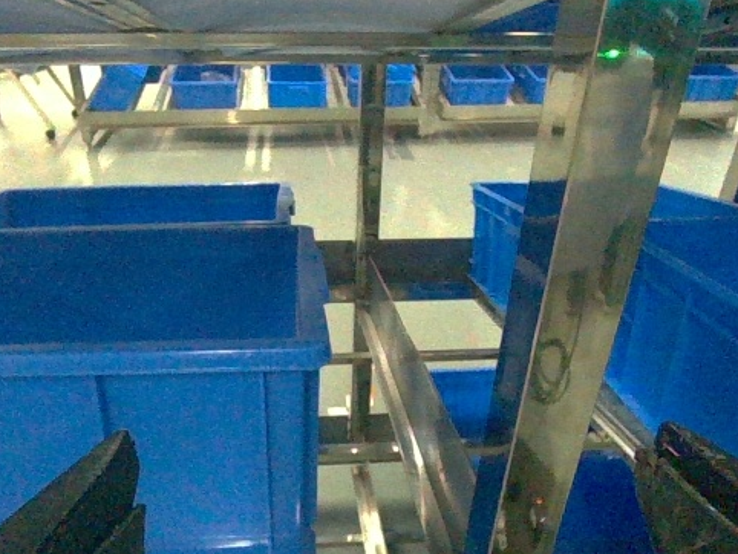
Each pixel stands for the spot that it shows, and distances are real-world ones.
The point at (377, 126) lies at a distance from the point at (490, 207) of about 21.7 centimeters.
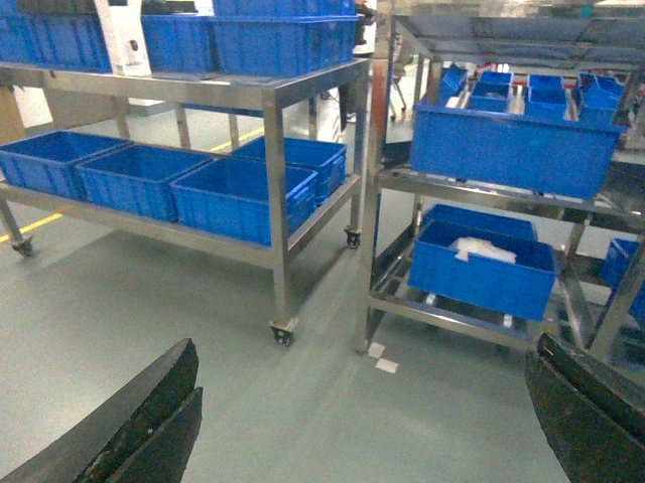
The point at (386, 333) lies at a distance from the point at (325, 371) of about 30.4 centimeters.
